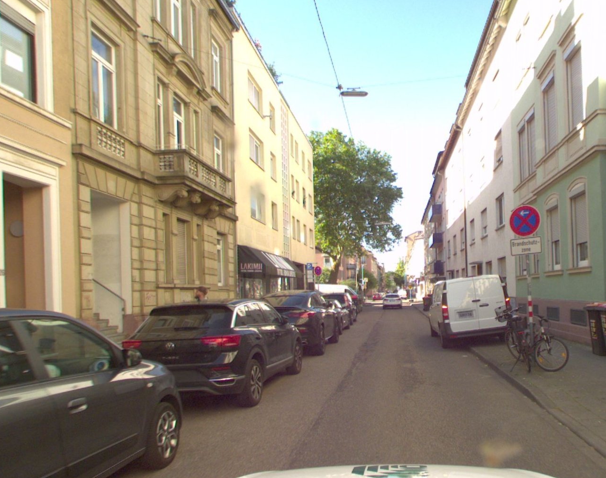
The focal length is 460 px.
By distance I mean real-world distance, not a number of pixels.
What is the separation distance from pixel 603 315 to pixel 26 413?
8768mm

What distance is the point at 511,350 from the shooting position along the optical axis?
28.5 ft

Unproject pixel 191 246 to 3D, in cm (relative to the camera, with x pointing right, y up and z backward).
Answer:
(-350, -31, -1607)

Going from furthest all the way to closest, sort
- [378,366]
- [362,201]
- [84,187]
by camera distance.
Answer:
[362,201] → [84,187] → [378,366]

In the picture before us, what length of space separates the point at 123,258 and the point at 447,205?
3109 centimetres

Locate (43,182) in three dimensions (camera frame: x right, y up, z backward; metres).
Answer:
(-4.92, 1.02, -10.22)

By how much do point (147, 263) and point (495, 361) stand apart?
9.36 metres

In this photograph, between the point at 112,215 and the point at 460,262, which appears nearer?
the point at 112,215

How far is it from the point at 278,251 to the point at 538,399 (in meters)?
22.0

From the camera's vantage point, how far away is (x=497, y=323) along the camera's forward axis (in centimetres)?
1112

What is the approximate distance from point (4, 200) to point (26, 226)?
1303 millimetres

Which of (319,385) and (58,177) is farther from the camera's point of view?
(58,177)

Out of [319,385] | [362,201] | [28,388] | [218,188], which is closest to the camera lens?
[28,388]

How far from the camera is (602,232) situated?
9.11 m

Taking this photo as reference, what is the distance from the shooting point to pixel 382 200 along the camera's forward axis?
5855cm

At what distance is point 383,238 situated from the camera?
6229 centimetres

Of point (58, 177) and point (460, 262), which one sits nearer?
point (58, 177)

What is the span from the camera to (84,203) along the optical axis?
1119cm

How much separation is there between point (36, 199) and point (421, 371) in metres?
8.45

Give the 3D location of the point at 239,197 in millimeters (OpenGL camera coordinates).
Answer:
(-2569, 1717, -21101)

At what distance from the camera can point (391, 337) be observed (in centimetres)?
1503

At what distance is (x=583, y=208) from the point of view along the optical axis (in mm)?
10432

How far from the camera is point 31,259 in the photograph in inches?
409
